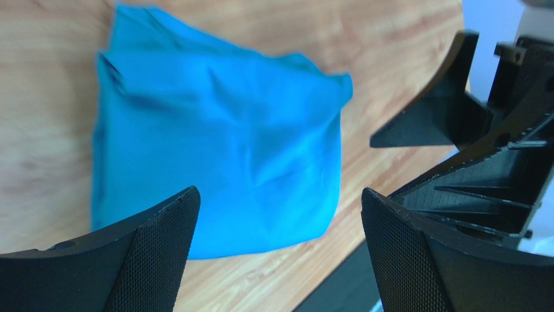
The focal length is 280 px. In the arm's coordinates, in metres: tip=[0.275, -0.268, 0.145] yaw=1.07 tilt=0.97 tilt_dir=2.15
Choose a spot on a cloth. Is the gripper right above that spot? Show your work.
Cloth: at (218, 121)
Going straight down, the gripper lands at: (201, 172)
Offset right in the picture ≈ 0.015 m
Offset up in the picture ≈ 0.046 m
Picture right, in the arm's axes = (cos(yaw), sin(yaw)) = (cos(1.07), sin(1.07)) = (0.480, 0.877)
Picture up, in the arm's axes = (-sin(yaw), cos(yaw)) = (-0.877, 0.480)
Move = offset right · picture right + offset up · picture up = 0.015 · (0.480, 0.877) + 0.046 · (-0.877, 0.480) = (-0.033, 0.035) m
Target = tip + move = (0.275, -0.268) + (-0.033, 0.035) = (0.242, -0.233) m
Distance to move = √((-0.033)² + 0.035²) = 0.048 m
Lined up (within 0.02 m)? 0.048 ≥ 0.02, so no
